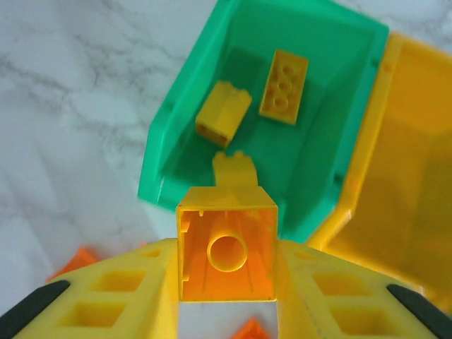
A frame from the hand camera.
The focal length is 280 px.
[request] Would the yellow lego seen at column 280, row 104 need a longer hook than the yellow square plastic brick seen at column 227, row 224 to pull it in to the camera? Answer in JSON.
[reply] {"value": "yes"}
[request] If the photo is trimmed a little at a time from the bottom, which of the yellow lego seen at column 280, row 104 or the yellow square plastic brick seen at column 227, row 224 gets cut off first? Answer in JSON.
[reply] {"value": "the yellow square plastic brick"}
[request] Using screen coordinates where y increases downward, is the dy needed to move a cursor from the yellow lego seen at column 280, row 104 to the yellow square plastic brick seen at column 227, row 224 positive or negative? Answer in JSON.
[reply] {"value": "positive"}
[request] Going by the picture, should the yellow-orange bin seen at column 390, row 222 be shifted right or left to make it more off-centre? Answer in JSON.
[reply] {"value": "right"}
